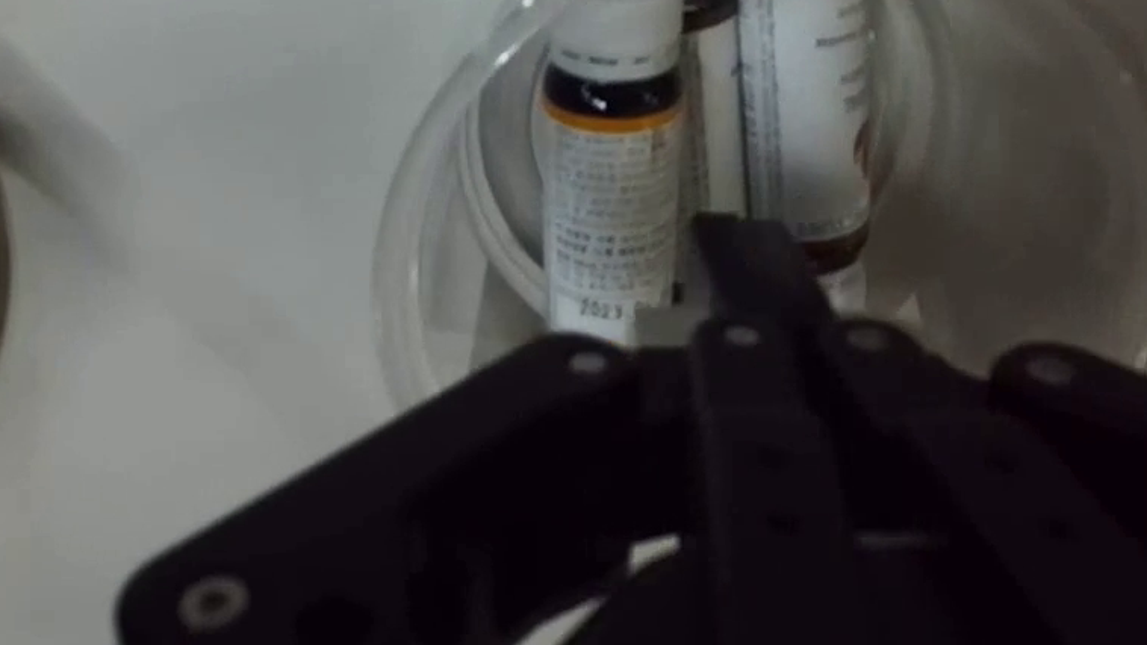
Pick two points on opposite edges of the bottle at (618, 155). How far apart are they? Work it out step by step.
Real size: about 2.5 cm
Endpoints: (536, 155), (681, 155)
Apparent size = 681 - 536 = 145 px
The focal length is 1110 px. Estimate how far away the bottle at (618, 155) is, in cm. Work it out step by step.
Distance from the camera = focal length * real size / apparent size = 1110 * 2.5 / 145 = 19.1 cm
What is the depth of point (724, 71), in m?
0.202
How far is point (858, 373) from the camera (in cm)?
12.1
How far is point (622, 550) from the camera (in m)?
0.125
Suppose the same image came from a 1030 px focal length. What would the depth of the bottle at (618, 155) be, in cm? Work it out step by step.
Distance from the camera = focal length * real size / apparent size = 1030 * 2.5 / 145 = 17.8 cm
